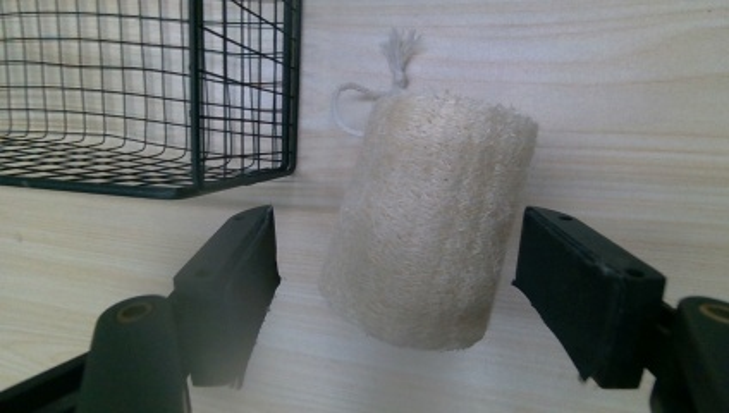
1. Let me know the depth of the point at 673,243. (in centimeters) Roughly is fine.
15 centimeters
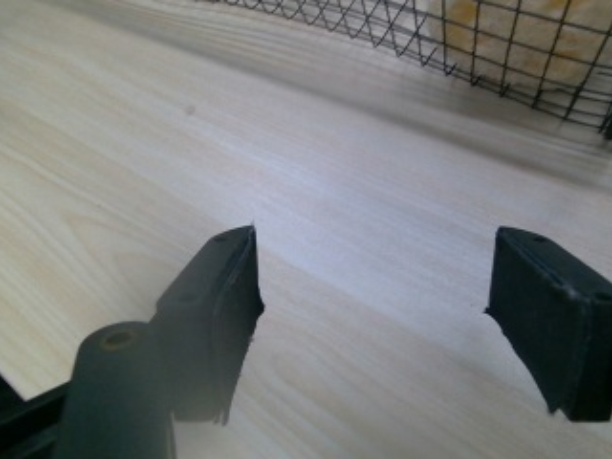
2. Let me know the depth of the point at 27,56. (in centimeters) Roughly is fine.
28 centimeters
